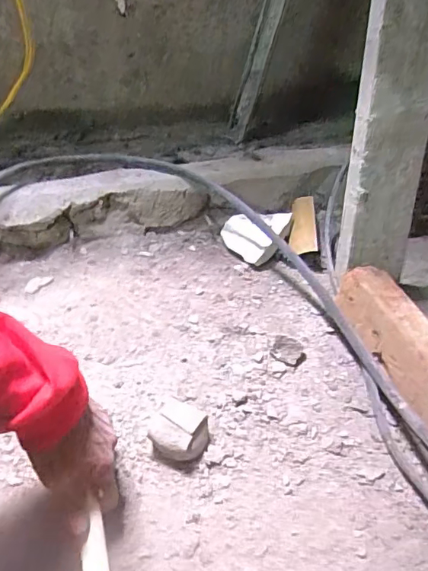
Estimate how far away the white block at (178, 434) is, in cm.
53.0
